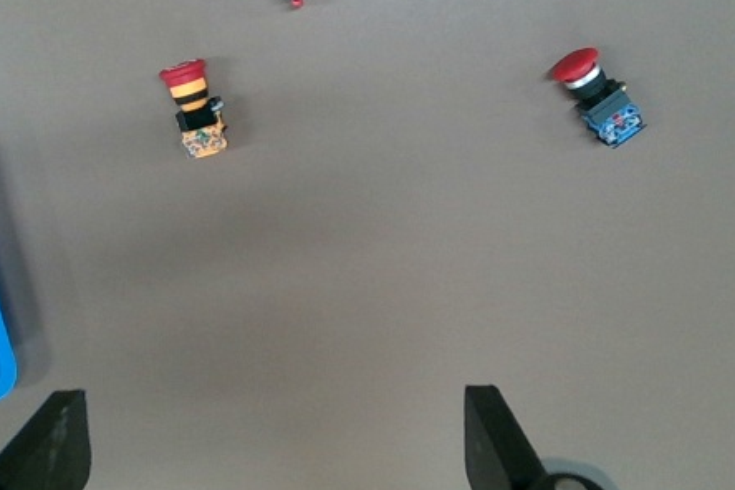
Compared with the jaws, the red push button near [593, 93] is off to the right.
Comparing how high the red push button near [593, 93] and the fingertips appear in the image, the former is higher.
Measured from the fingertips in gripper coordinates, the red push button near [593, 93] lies 23.3 cm right, 7.7 cm up and 35.2 cm forward.
